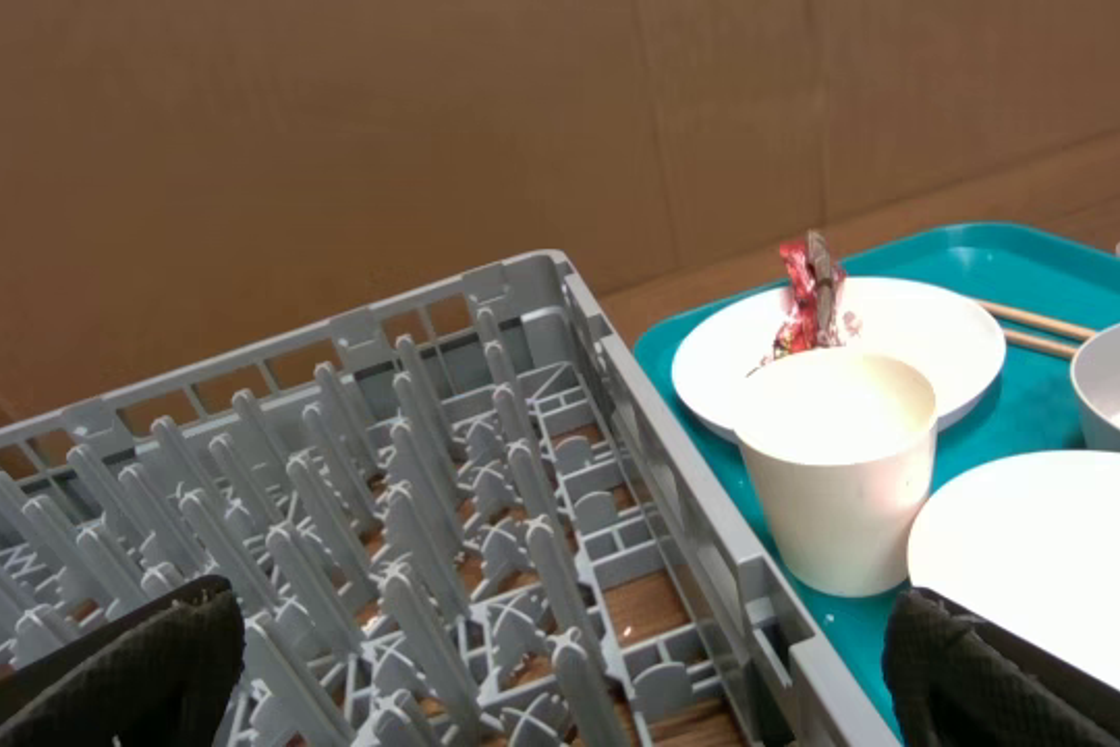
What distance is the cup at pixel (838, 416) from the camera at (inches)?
11.1 inches
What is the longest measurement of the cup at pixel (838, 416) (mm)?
100 millimeters
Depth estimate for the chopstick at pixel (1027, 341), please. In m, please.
0.385 meters
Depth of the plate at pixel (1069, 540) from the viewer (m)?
0.245 meters
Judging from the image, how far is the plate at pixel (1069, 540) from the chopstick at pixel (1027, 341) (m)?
0.180 meters
